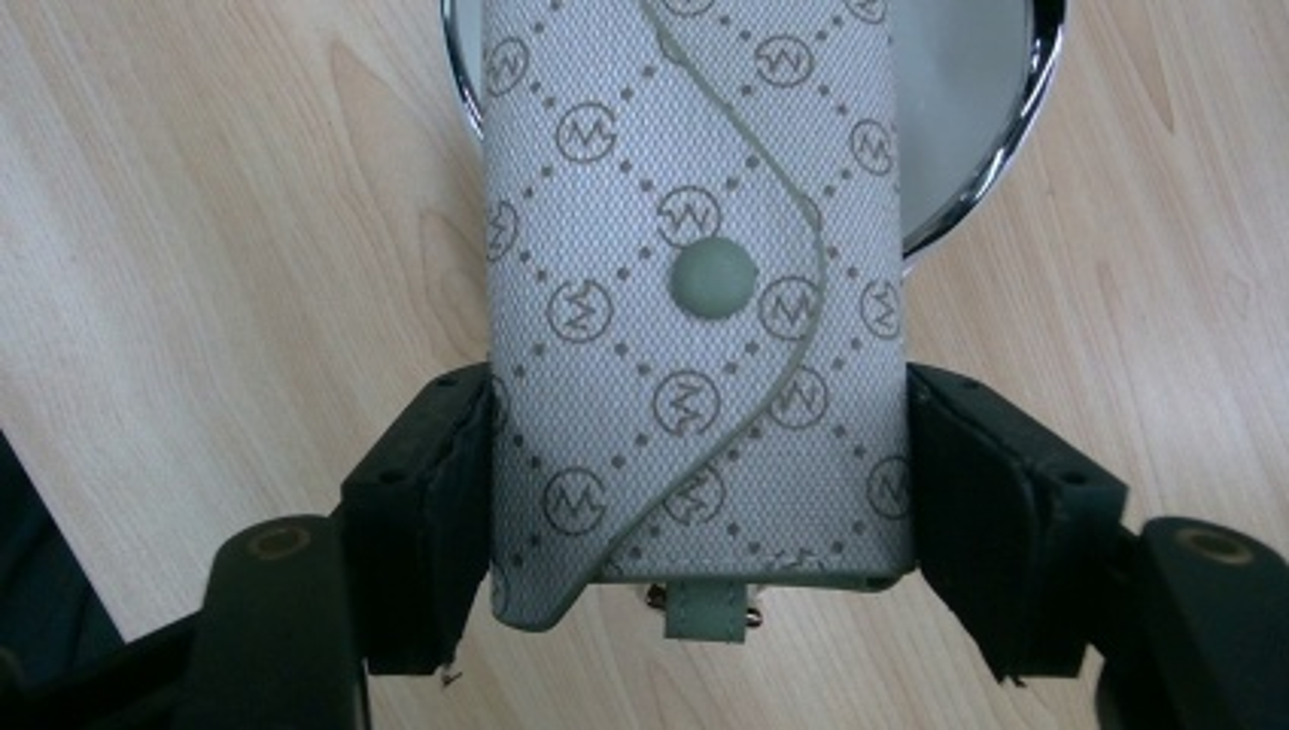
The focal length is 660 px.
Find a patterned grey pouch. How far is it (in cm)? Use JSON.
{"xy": [691, 305], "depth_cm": 8.4}
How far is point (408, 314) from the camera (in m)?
0.20
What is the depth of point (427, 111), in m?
0.20
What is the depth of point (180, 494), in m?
0.19
